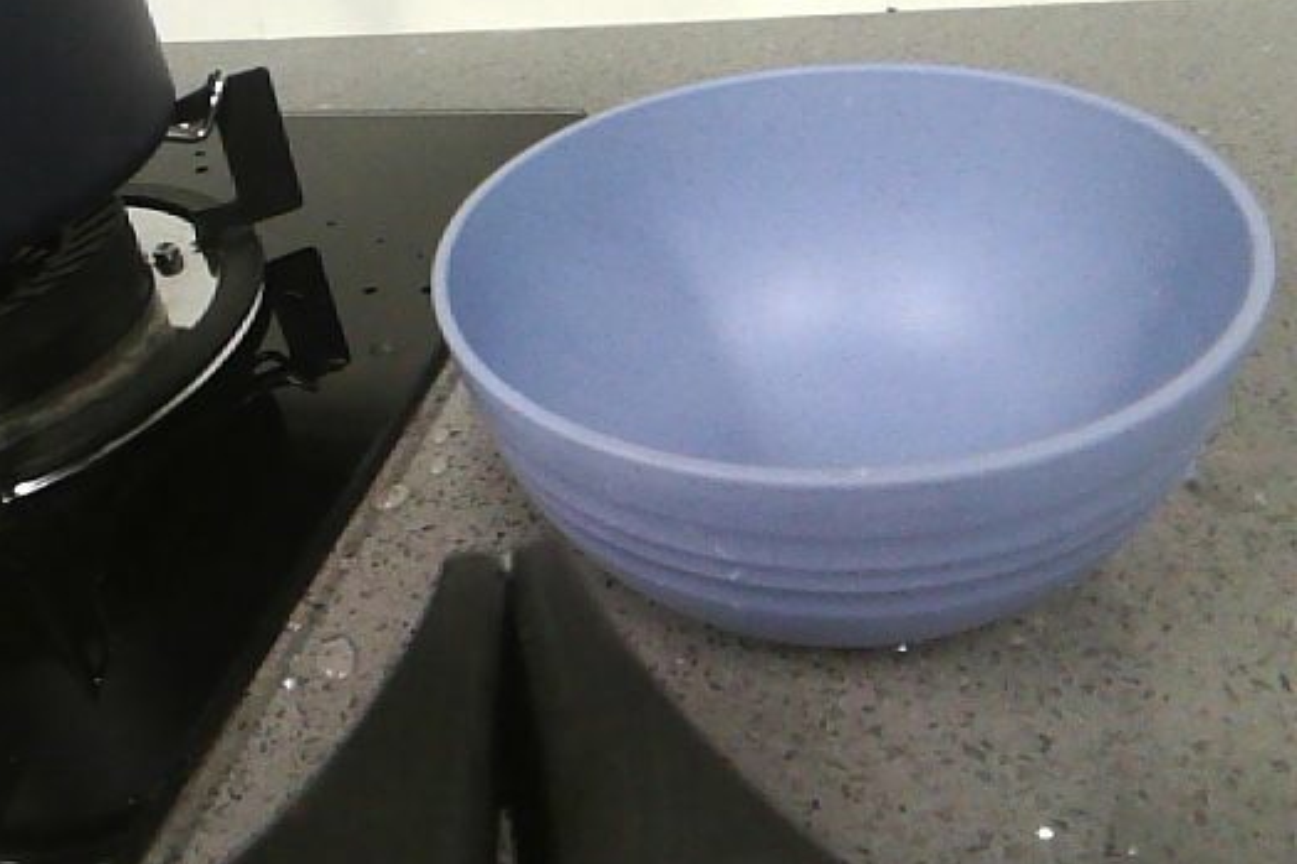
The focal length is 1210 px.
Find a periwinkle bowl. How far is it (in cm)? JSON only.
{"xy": [847, 347], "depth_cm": 29.5}
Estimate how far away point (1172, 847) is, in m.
0.193
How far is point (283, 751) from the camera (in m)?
0.236
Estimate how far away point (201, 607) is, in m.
0.268
